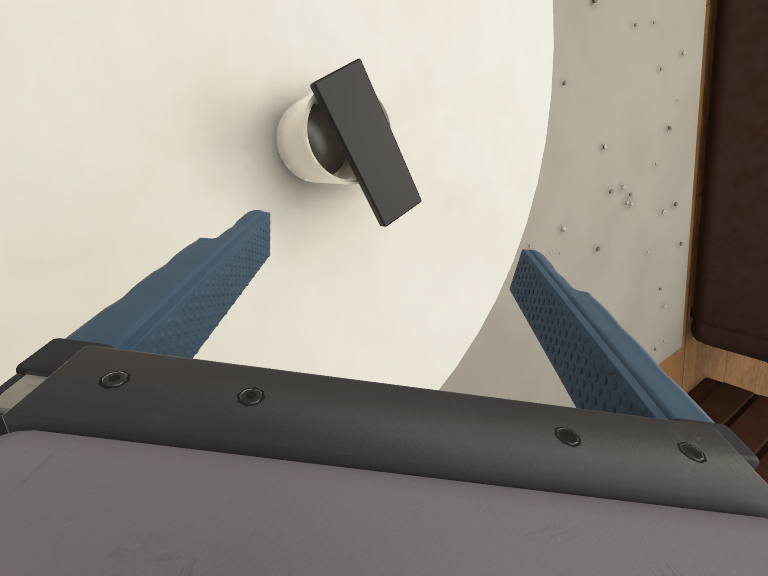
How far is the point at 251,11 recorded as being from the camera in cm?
38.5

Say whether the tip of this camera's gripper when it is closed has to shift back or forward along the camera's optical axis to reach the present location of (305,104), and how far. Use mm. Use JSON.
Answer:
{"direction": "forward", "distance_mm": 137}

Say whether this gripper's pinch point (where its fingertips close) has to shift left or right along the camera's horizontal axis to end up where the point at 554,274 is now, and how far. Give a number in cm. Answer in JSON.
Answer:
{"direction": "right", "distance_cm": 7.0}

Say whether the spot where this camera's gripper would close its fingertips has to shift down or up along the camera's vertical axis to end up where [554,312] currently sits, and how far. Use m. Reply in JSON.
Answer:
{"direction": "down", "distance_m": 0.029}

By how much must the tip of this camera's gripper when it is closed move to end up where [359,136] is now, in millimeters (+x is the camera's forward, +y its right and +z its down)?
(147, -27, -116)

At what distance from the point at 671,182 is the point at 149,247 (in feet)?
6.387

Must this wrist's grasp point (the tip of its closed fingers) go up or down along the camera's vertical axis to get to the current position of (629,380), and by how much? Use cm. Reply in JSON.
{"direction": "down", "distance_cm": 4.5}

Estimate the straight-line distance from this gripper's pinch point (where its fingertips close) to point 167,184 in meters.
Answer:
0.288

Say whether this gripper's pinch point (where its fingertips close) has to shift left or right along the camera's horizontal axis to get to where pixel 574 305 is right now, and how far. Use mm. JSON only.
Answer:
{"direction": "right", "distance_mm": 67}

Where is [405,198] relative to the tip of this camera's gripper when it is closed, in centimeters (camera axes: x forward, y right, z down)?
(18.4, 1.6, -7.0)

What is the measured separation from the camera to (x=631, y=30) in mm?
1322

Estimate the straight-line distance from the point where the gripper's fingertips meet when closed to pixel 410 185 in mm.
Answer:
202

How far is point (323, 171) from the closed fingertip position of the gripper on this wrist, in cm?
18.3

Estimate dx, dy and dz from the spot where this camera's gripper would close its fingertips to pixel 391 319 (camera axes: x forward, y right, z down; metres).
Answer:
(0.341, 0.005, 0.062)

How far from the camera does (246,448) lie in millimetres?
62

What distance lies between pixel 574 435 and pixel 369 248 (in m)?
0.444

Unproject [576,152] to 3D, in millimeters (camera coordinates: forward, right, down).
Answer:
(1320, 641, -451)

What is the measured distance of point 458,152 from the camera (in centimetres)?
54.3

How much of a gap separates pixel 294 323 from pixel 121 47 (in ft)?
1.013

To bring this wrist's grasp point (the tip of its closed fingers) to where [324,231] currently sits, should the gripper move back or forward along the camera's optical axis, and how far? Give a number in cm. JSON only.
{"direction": "forward", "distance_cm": 26.5}
